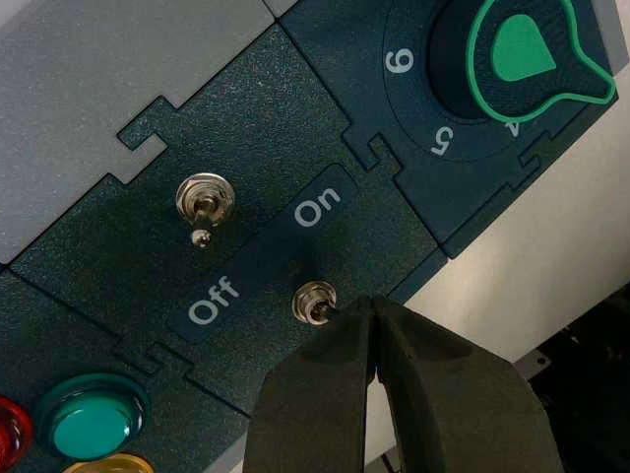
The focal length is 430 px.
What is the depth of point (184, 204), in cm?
12.7
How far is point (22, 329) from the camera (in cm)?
12.2
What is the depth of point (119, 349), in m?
0.136
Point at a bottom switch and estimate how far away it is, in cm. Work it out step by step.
Pixel: (315, 303)
Edges: (291, 303), (335, 303)
Apparent span = 335 - 291 = 44 px
Physical span ~ 1.6 cm
Depth = focal length * physical span / apparent span = 430 * 1.6 / 44 = 15.6 cm
